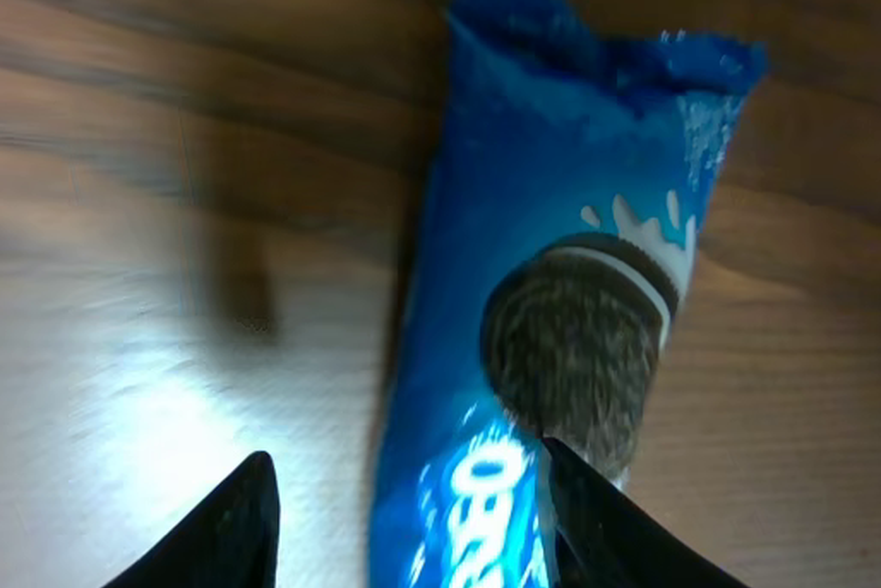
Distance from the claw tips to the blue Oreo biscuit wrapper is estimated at 76mm.
